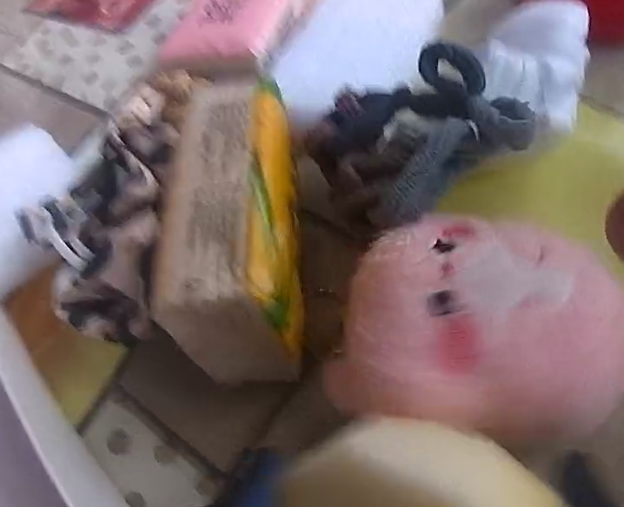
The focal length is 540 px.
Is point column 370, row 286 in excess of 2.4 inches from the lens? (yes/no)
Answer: Yes
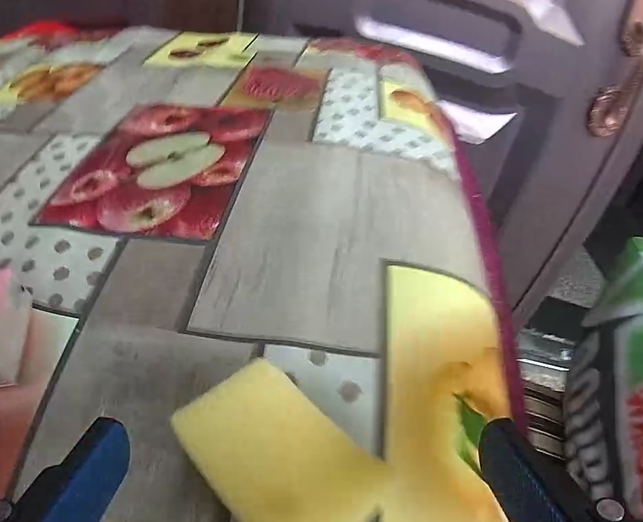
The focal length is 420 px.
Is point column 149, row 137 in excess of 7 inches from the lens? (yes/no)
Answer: Yes
